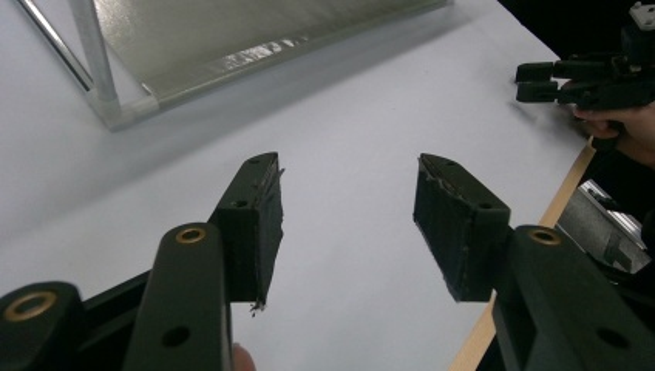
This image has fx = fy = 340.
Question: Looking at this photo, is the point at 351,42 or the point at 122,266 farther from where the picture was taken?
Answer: The point at 351,42, by depth.

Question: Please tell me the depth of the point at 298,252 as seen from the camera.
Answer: I'd say 22.9 cm.

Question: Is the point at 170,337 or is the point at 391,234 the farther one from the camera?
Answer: The point at 391,234 lies farther out.

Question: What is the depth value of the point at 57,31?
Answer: The depth is 23.9 cm.

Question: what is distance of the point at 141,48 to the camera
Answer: I'd estimate 25.8 cm.

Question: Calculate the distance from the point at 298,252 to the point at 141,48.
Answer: Somewhere around 19.9 cm.

